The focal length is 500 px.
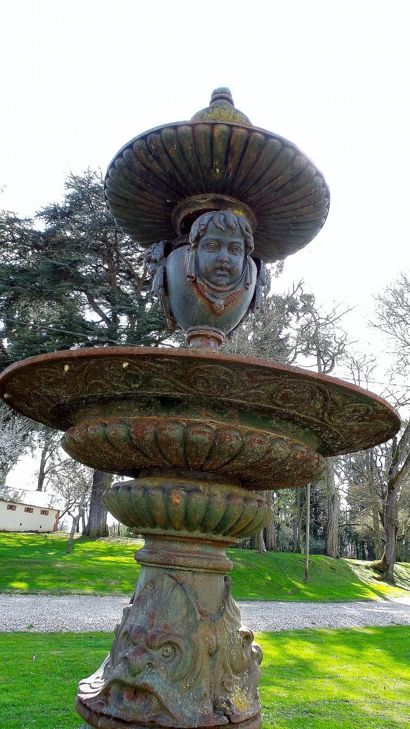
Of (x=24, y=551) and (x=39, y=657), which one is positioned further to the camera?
(x=24, y=551)

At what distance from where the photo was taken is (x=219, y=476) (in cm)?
257

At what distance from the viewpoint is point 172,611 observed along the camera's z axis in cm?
234

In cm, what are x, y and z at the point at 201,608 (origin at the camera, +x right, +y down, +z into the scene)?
(-2, 116, 238)

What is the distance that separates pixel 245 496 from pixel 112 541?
19833 mm

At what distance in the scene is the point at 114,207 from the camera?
349 cm

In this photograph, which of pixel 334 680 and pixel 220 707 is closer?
pixel 220 707

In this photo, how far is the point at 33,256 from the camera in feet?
61.8

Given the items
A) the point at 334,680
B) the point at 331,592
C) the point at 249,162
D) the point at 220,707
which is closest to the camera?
the point at 220,707

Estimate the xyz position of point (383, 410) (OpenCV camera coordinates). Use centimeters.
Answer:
(83, 21, 234)

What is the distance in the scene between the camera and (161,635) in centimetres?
224

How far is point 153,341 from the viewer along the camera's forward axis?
54.9ft

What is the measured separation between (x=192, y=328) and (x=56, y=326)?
1353cm

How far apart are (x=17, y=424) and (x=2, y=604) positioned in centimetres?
1223

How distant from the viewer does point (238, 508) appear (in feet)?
7.97

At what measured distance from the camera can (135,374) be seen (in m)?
2.15

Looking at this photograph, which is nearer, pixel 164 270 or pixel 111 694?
pixel 111 694

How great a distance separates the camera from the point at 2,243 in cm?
1861

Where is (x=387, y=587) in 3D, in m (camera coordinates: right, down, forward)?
(7.64, 9.30, 20.92)

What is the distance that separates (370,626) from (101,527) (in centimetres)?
1354

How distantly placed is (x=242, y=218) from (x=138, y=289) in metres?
17.6

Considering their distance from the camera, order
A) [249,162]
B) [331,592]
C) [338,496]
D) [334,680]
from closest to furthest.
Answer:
[249,162]
[334,680]
[331,592]
[338,496]

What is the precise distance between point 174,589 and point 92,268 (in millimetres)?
17510
